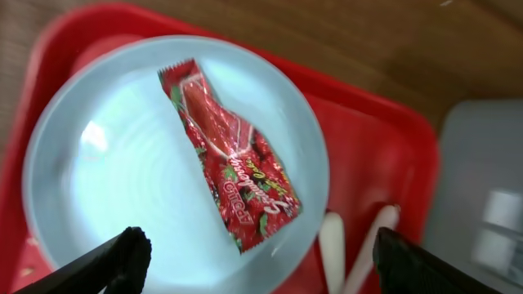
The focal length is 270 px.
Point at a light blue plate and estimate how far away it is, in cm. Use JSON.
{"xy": [147, 180], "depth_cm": 18.4}
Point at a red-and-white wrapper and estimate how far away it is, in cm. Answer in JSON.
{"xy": [233, 163], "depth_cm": 18.4}
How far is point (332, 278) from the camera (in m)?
0.220
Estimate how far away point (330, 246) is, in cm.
21.7
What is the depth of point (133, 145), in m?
0.180
